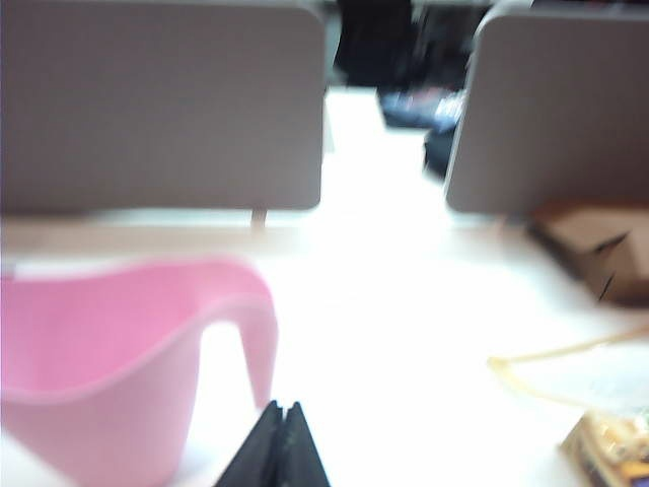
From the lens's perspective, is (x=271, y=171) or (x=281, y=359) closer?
(x=281, y=359)

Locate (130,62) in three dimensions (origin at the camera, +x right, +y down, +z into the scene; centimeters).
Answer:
(-25.2, -22.7, 58.5)

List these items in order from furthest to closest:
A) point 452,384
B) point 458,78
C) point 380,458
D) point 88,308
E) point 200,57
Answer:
point 458,78
point 200,57
point 452,384
point 380,458
point 88,308

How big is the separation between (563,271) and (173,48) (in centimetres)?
63.2

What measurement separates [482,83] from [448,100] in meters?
0.595

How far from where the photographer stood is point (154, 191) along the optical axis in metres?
0.702

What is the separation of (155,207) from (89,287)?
0.380m

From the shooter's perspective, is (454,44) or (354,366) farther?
(454,44)

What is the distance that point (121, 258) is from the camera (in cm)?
67.2

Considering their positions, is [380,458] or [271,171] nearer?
[380,458]

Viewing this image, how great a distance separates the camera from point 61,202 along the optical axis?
708mm

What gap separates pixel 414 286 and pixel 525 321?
151 mm

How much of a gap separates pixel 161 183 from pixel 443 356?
472 millimetres

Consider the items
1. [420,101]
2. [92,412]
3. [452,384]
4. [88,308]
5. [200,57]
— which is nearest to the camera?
[92,412]

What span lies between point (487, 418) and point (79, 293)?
16.03 inches

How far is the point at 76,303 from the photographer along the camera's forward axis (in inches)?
14.23

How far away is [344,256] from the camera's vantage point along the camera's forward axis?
704 mm

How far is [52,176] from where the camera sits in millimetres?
679

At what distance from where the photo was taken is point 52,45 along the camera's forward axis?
0.567 metres

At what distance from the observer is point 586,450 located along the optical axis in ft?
1.398

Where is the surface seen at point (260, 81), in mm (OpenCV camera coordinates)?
(-93, -211, 610)

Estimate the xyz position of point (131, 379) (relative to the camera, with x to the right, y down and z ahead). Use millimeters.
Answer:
(-121, 84, 281)

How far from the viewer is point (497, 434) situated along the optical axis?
0.471 meters
